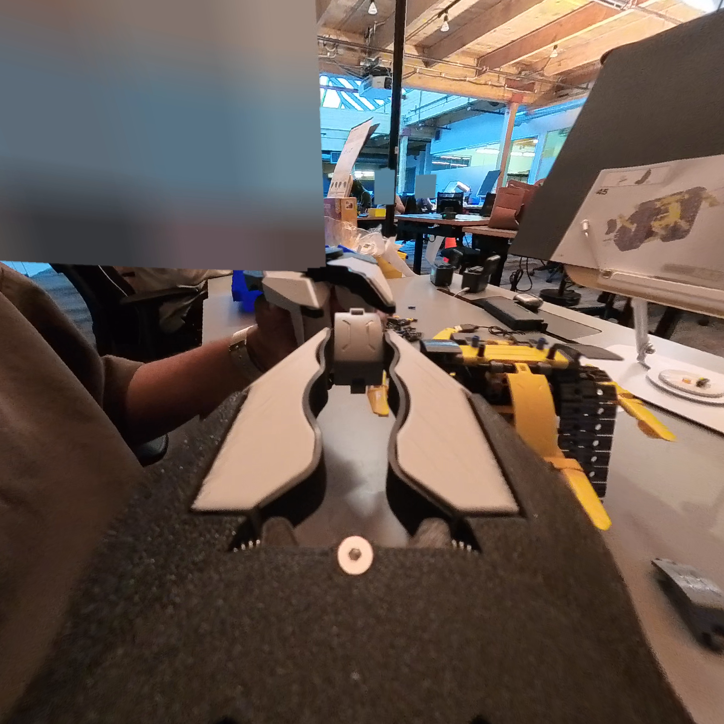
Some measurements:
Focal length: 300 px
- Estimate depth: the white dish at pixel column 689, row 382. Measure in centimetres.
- 39.2 centimeters
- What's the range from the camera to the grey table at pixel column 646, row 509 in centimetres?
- 24.7 centimeters
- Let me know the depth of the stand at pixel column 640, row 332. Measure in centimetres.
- 43.7 centimeters
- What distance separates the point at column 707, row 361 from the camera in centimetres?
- 47.0 centimeters
